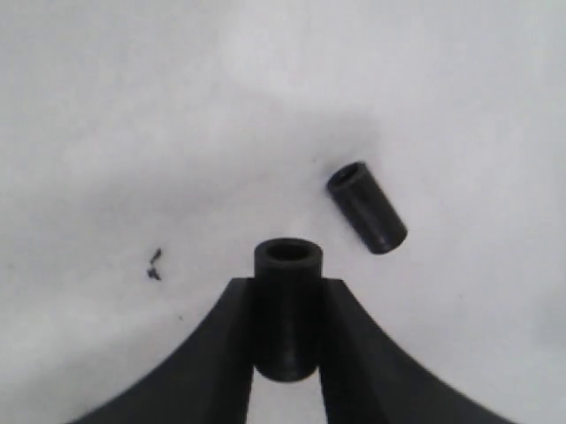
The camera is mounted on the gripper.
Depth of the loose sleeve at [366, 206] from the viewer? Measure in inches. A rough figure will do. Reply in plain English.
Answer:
The z-distance from the camera to the loose sleeve at [366, 206] is 8 in.
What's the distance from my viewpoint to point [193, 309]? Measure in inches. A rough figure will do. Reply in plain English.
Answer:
In camera coordinates, point [193, 309] has a depth of 7 in.
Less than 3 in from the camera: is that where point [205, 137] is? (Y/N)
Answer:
N.
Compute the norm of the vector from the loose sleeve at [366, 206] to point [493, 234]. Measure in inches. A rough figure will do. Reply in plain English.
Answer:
The 3D distance between the loose sleeve at [366, 206] and point [493, 234] comes to 4 in.
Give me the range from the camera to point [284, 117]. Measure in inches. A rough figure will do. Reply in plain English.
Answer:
From the viewpoint of this photo, point [284, 117] is 7 in away.
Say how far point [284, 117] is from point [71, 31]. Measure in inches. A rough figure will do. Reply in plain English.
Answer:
Measured in 3D, the distance from point [284, 117] to point [71, 31] is 3 in.
